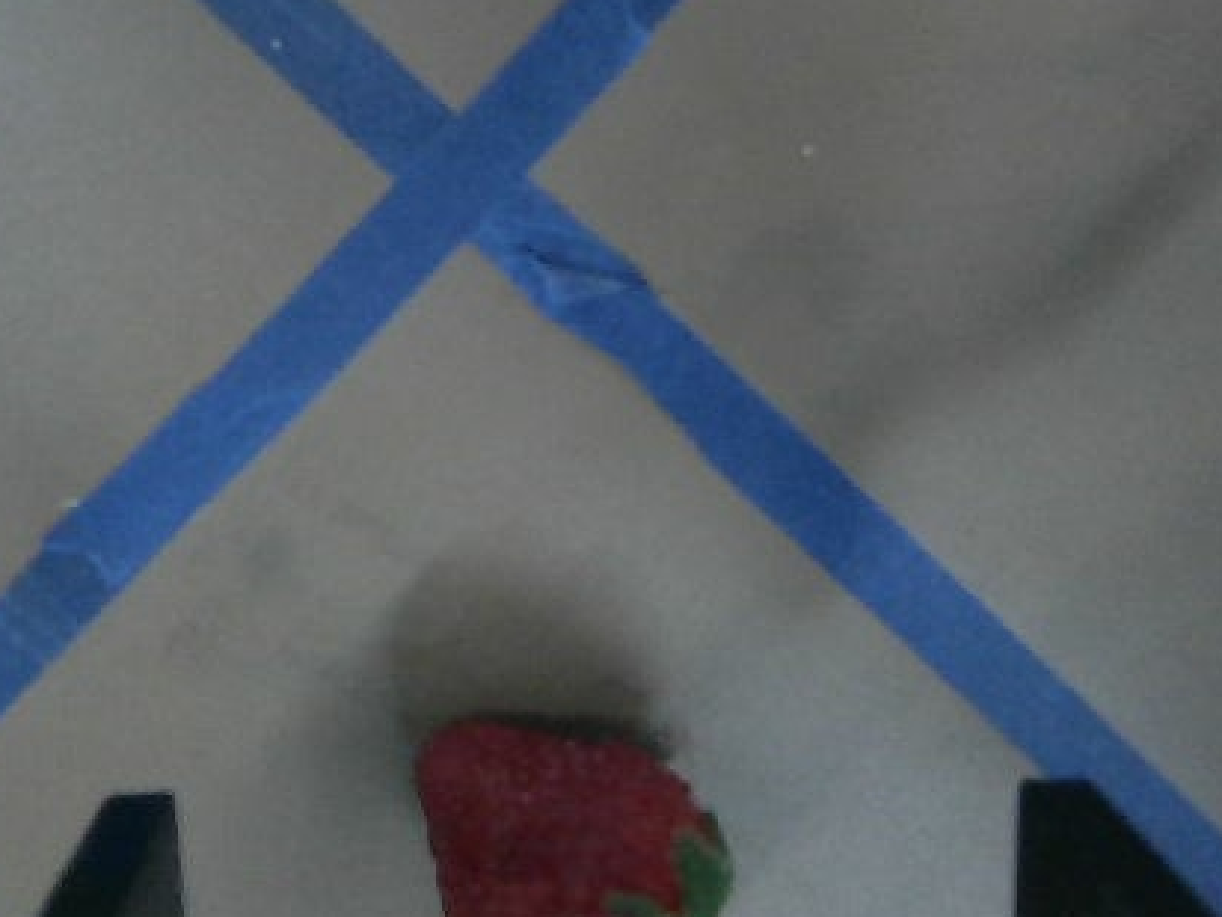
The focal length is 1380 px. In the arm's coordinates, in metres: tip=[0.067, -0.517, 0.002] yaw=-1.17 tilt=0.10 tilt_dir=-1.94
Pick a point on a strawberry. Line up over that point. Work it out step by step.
Strawberry: at (582, 868)
Where the gripper would land: (588, 817)
Error right in the image ≈ -0.003 m
Error up in the image ≈ 0.004 m
Image right, in the arm's axes = (cos(yaw), sin(yaw)) = (cos(-1.17), sin(-1.17)) = (0.390, -0.921)
Image up, in the arm's axes = (-sin(yaw), cos(yaw)) = (0.921, 0.390)
Move = error right × image right + error up × image up = -0.003 × (0.390, -0.921) + 0.004 × (0.921, 0.390) = (0.003, 0.004) m
New position = tip + move = (0.067, -0.517) + (0.003, 0.004) = (0.070, -0.513) m
Distance to move = √(0.003² + 0.004²) = 0.005 m
Already lined up (within 0.02 m)? 0.005 < 0.02, so yes
